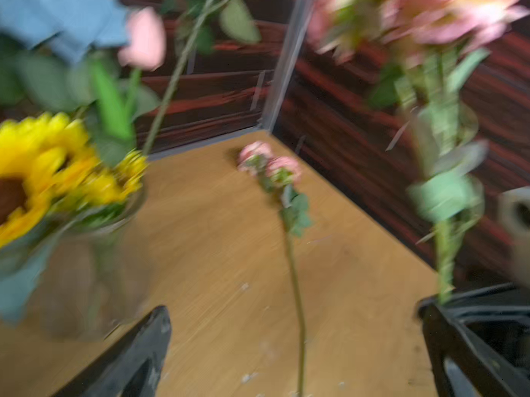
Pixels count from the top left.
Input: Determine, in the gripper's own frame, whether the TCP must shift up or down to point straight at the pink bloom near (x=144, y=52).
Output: up
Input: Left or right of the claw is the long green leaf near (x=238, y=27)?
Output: left
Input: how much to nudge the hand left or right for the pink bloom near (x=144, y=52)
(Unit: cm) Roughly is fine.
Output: 12 cm left
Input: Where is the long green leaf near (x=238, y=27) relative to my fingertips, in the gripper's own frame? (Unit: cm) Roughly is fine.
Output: 5 cm left, 9 cm up, 23 cm forward
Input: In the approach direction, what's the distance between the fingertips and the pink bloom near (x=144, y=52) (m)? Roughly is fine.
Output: 0.17 m
